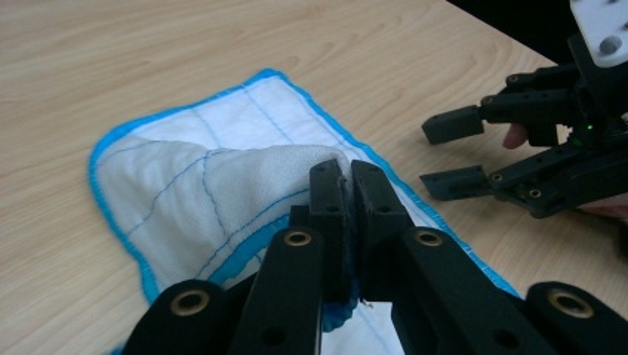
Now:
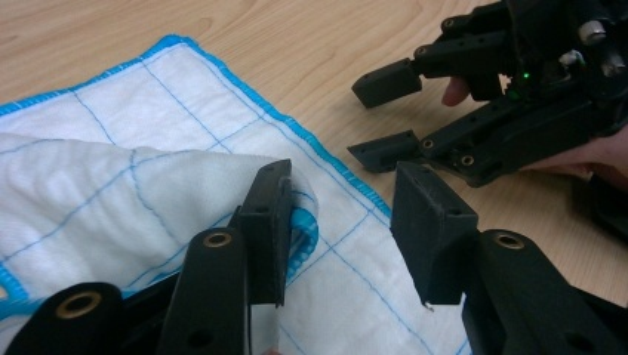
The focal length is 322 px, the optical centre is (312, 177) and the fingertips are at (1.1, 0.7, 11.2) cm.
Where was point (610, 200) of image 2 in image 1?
out of view
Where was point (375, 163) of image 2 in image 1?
[444, 191]
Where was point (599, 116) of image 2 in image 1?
out of view
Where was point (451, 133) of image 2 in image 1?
[518, 170]
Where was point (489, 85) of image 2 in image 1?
[548, 133]
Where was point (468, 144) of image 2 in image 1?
[532, 181]
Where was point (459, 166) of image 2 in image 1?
[527, 198]
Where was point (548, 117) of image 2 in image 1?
[609, 160]
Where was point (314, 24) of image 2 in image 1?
[383, 68]
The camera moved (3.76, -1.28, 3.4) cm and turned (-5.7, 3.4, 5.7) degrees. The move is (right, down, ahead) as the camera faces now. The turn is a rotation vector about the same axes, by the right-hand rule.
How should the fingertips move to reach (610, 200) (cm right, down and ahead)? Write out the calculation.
In image 1: out of view, so can't triangulate
Estimated depth ≈ 19.4 cm
Right of the camera ≈ 18.2 cm
Down from the camera ≈ 1.4 cm
From the fingertips = (right, down, depth) − fingertips = (18.2, 1.4, 19.4) − (1.1, 0.7, 11.2) = (17.1, 0.7, 8.2) cm
Between the fingers? no
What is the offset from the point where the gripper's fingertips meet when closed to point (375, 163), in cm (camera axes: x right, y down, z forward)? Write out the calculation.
In image 1: (444, 191)
Lens distortion: small
Corrected for the turn = (444, 191) rotated by (5.7, -3.4, -5.7) degrees = (422, 147)
Shift in x = 422 − 375 = 47 px
Pixels from centre = 422 − 312 = 110 px
Depth = (focal length × move right − pixels from centre × move ahead) ÷ shift = (322 × 3.76 − 110 × 3.4) ÷ 47 = (1210.72 − 374) ÷ 47 = 836.72 ÷ 47 = 17.8 cm
Right of the camera = (x − centre x) × depth ÷ focal length = (375 − 312) × 17.8 ÷ 322 = 3.5 cm
Down from the camera = (y − centre y) × depth ÷ focal length = (163 − 177) × 17.8 ÷ 322 = -0.8 cm
From the fingertips = (right, down, depth) − fingertips = (3.5, -0.8, 17.8) − (1.1, 0.7, 11.2) = (2.4, -1.5, 6.6) cm
Between the fingers? no
